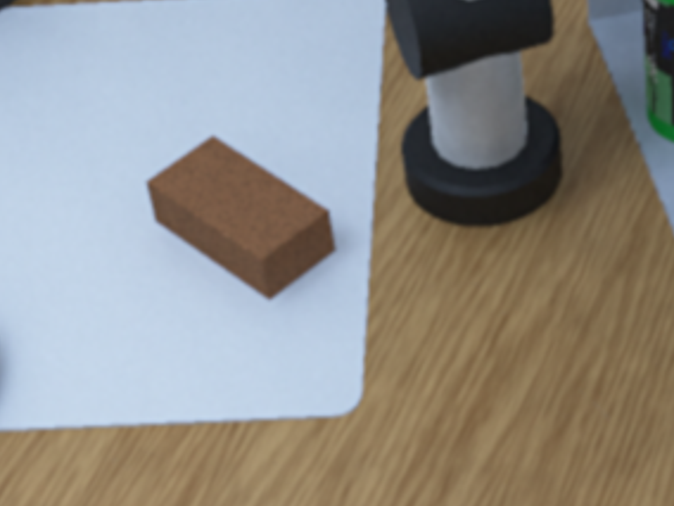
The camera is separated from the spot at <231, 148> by 151 cm.
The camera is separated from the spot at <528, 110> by 151 cm.
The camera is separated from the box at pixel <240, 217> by 146 cm.
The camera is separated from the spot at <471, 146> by 146 cm.
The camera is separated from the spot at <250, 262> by 145 cm.
